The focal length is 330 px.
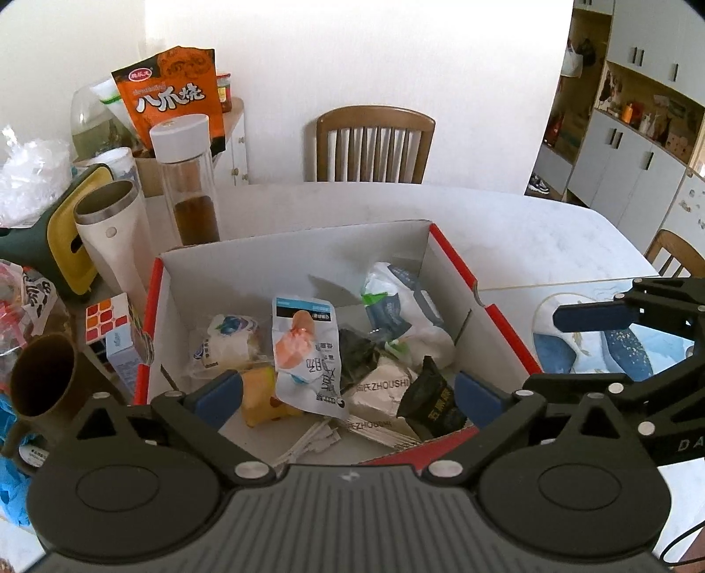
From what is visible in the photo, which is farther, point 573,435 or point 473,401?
point 473,401

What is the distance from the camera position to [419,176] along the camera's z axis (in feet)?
3.91

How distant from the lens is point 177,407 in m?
0.08

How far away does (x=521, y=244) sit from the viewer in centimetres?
51.6

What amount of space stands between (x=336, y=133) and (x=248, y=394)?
980 millimetres

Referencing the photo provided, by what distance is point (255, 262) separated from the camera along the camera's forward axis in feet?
1.00

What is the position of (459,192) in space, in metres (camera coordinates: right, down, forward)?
(0.223, -0.207, 0.626)

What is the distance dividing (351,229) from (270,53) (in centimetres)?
93.6

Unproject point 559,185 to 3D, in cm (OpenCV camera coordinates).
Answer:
(183.5, -94.8, 235.4)

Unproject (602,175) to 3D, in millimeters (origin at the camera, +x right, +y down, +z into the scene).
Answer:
(1913, -900, 1831)

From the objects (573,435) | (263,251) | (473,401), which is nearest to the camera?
(573,435)

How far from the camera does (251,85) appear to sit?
36.06 inches

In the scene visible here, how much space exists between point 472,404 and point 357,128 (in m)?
1.08

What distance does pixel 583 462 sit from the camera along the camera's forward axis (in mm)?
51

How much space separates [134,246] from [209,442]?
0.32 meters

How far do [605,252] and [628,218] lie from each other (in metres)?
1.85

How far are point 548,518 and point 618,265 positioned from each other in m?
0.71

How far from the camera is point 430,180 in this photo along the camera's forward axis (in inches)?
50.14

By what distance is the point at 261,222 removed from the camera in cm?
49.9

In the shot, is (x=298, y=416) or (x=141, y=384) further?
(x=298, y=416)

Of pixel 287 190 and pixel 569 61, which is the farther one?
pixel 569 61

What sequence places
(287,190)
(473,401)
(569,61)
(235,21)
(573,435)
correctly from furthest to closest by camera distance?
1. (569,61)
2. (235,21)
3. (287,190)
4. (473,401)
5. (573,435)

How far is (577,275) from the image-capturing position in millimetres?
473
